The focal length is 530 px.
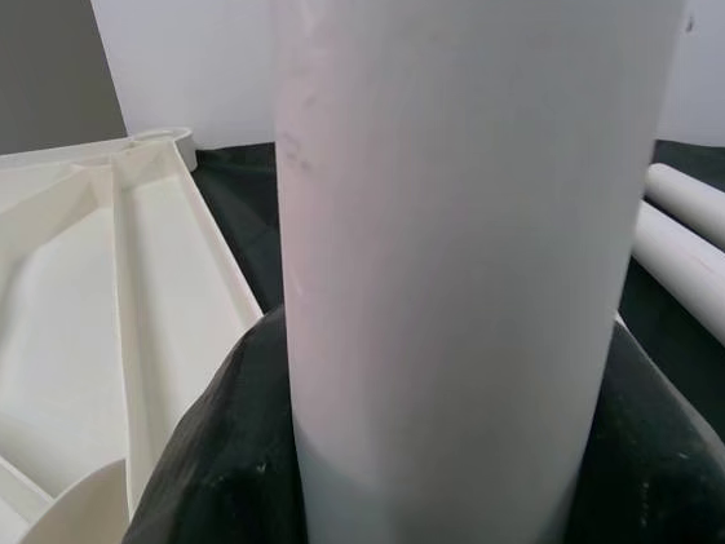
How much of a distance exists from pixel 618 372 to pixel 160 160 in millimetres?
496

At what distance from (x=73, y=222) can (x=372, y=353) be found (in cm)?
44.2

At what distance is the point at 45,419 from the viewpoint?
0.230m

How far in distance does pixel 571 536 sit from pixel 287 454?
0.037 meters

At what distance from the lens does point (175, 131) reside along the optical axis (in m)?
0.489

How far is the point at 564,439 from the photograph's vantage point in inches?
2.28

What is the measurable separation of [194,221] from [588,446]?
0.385 meters

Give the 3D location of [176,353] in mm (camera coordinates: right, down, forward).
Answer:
(-93, 41, 262)

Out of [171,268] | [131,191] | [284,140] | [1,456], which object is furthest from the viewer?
[131,191]

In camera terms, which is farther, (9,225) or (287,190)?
(9,225)

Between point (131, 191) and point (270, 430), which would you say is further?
point (131, 191)

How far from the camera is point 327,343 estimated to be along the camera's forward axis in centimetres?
5.6

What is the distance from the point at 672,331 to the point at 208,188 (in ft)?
1.220

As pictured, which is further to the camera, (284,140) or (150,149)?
(150,149)

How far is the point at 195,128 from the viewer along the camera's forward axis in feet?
1.598

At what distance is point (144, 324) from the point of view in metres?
0.283

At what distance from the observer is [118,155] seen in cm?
48.6

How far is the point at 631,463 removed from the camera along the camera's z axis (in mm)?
56

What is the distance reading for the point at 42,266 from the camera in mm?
372

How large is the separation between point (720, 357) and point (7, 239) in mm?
469

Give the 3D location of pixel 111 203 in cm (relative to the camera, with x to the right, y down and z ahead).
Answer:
(-20.6, -5.7, 42.9)

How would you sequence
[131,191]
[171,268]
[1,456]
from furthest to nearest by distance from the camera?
[131,191]
[171,268]
[1,456]

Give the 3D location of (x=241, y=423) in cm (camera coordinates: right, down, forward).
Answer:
(-1.4, 1.7, 6.0)
